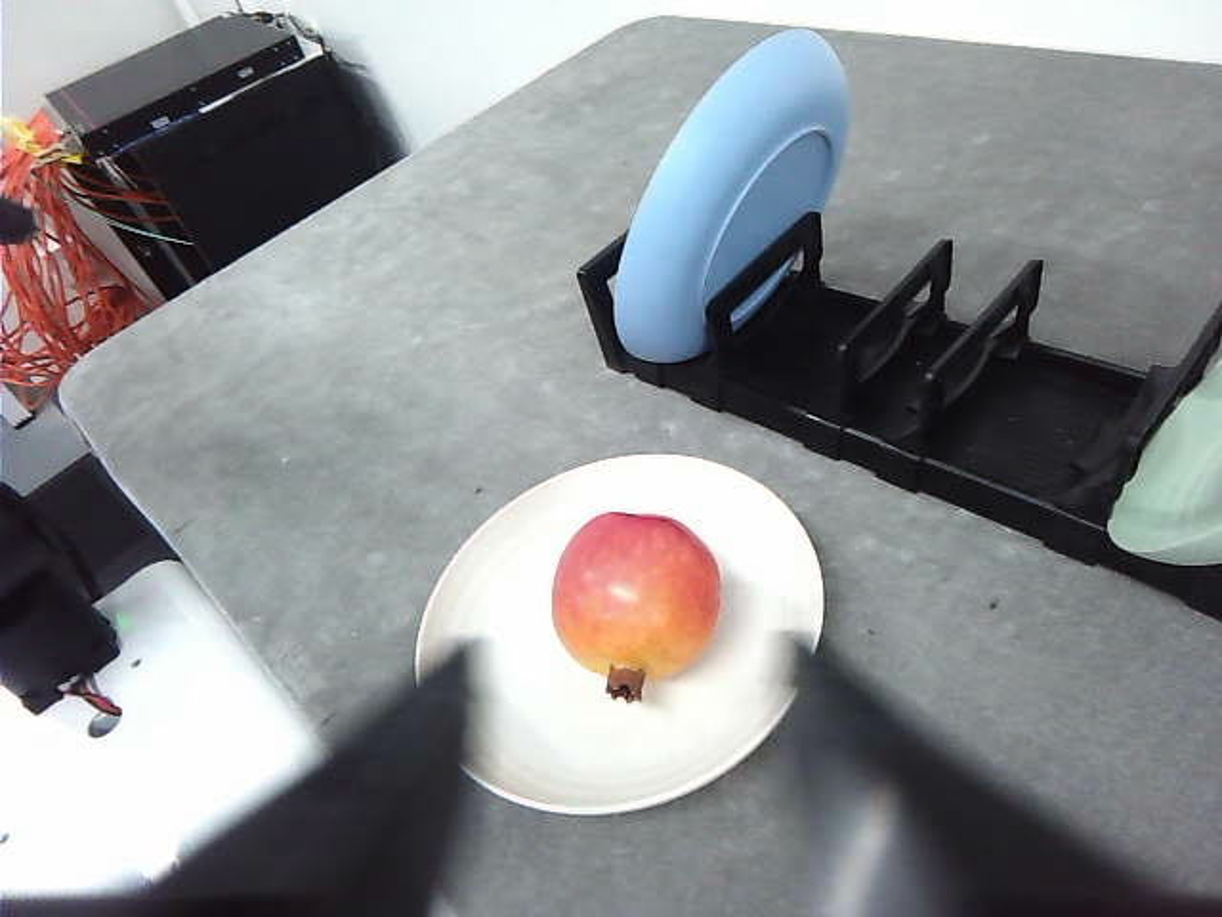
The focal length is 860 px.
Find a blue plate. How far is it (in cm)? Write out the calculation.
Location: (749, 163)
Opposite edges: (617, 329), (837, 62)
Size in pixels = sqrt((837 - 617)**2 + (329 - 62)**2) = 346 px
Real size ~ 18.1 cm
Depth = focal length * real size / size in pixels = 860 * 18.1 / 346 = 45.0 cm
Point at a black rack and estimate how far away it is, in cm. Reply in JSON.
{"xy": [995, 421], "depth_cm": 46.2}
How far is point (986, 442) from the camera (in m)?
0.454
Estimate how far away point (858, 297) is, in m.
0.546
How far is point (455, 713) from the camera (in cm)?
9.8
